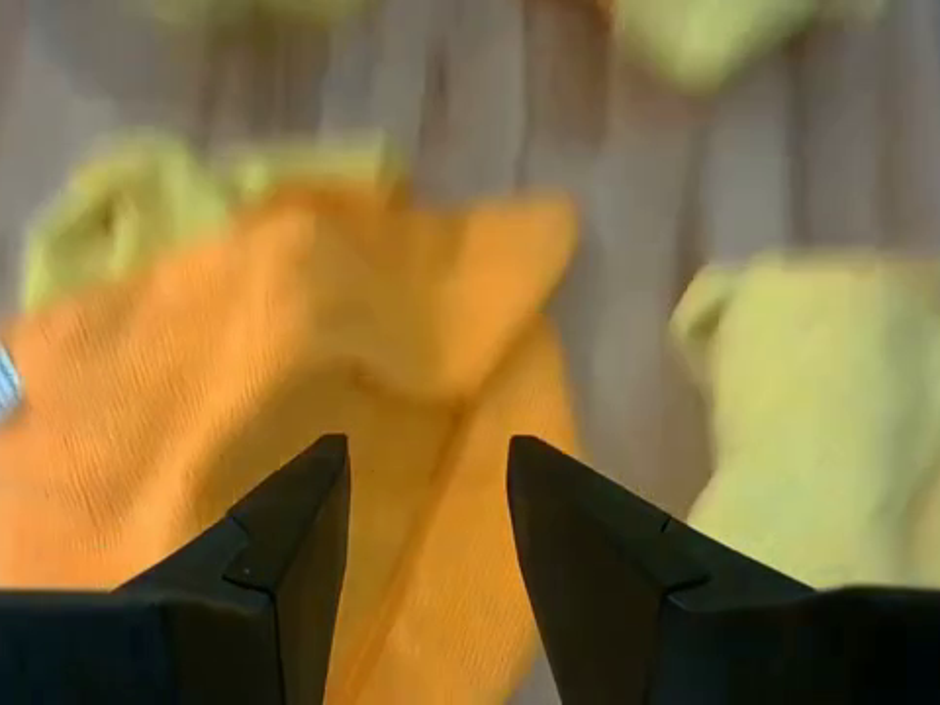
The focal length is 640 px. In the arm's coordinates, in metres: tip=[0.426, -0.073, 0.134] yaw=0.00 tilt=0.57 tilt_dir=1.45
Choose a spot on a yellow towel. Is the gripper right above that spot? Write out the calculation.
Yellow towel: pixel (850, 378)
Spot straight below the gripper: (383, 483)
Offset right in the picture ≈ 0.156 m
Offset up in the picture ≈ 0.033 m
Picture right, in the arm's axes = (cos(yaw), sin(yaw)) = (cos(0.00), sin(0.00)) = (1.000, 0.000)
Picture up, in the arm's axes = (-sin(yaw), cos(yaw)) = (0.000, 1.000)
Move = offset right * picture right + offset up * picture up = 0.156 * (1.000, 0.000) + 0.033 * (0.000, 1.000) = (0.156, 0.033) m
Goal = tip + move = (0.426, -0.073) + (0.156, 0.033) = (0.582, -0.040) m
Distance to move = sqrt(0.156^2 + 0.033^2) = 0.159 m
Lined up (within 0.02 m)? 0.159 >= 0.02, so no
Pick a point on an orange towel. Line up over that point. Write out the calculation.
Orange towel: pixel (345, 322)
Spot straight below the gripper: (383, 483)
Offset right in the picture ≈ -0.014 m
Offset up in the picture ≈ 0.052 m
Picture right, in the arm's axes = (cos(yaw), sin(yaw)) = (cos(0.00), sin(0.00)) = (1.000, 0.000)
Picture up, in the arm's axes = (-sin(yaw), cos(yaw)) = (0.000, 1.000)
Move = offset right * picture right + offset up * picture up = -0.014 * (1.000, 0.000) + 0.052 * (0.000, 1.000) = (-0.014, 0.052) m
Goal = tip + move = (0.426, -0.073) + (-0.014, 0.052) = (0.412, -0.021) m
Distance to move = sqrt((-0.014)^2 + 0.052^2) = 0.054 m
Lined up already (within 0.02 m)? 0.054 >= 0.02, so no
